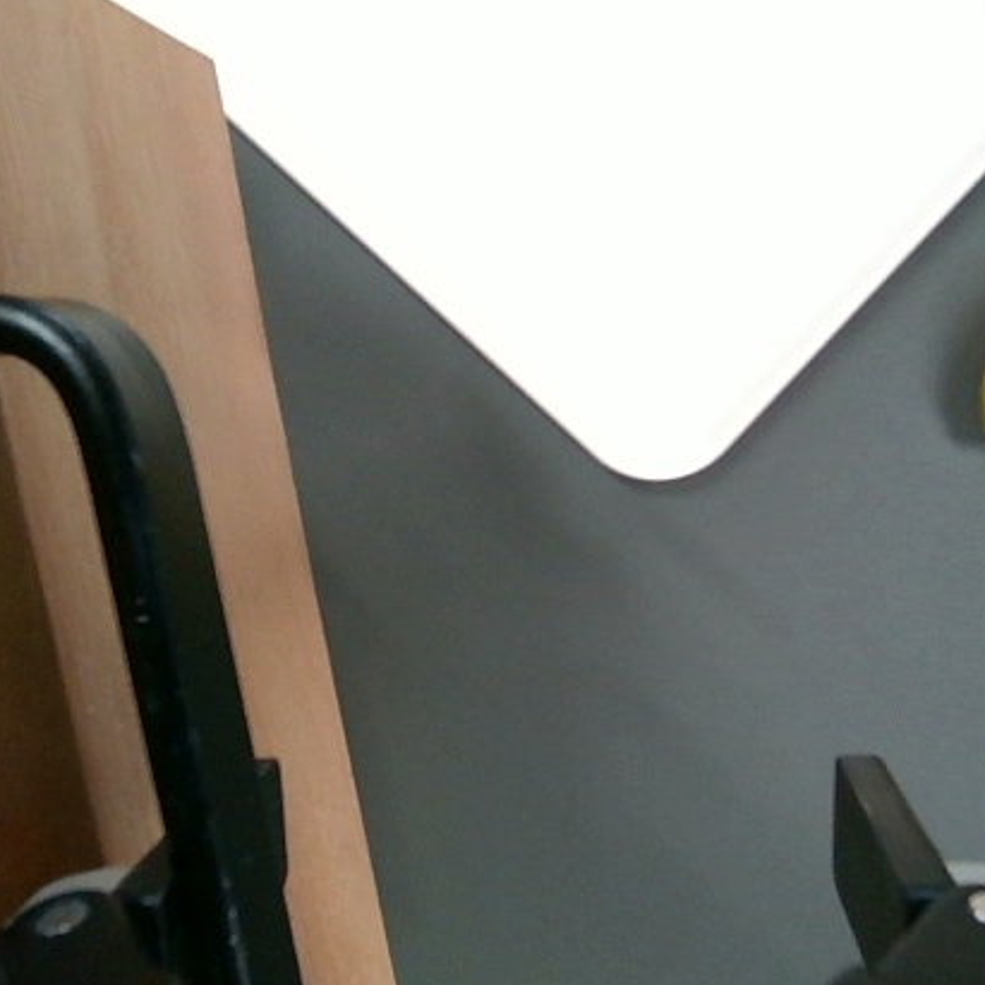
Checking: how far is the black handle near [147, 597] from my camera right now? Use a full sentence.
The distance from the camera to the black handle near [147, 597] comes out to 10.7 cm.
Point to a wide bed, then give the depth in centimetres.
The camera can't see the wide bed from here.
